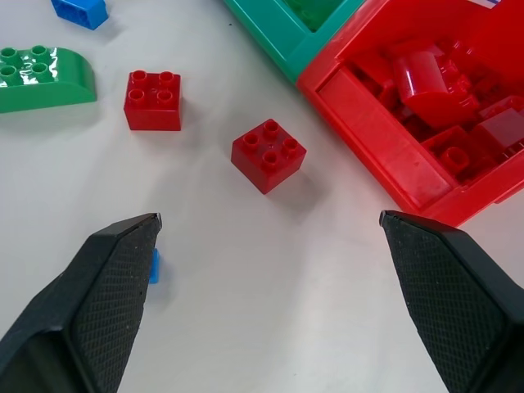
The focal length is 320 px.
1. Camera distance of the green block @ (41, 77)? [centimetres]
That's 18.8 cm.
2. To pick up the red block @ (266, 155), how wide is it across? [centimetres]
Maybe 3.6 cm.
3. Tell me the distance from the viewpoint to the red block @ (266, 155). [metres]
Approximately 0.182 m.
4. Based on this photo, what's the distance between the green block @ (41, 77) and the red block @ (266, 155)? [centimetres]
Best guess: 14.0 cm.
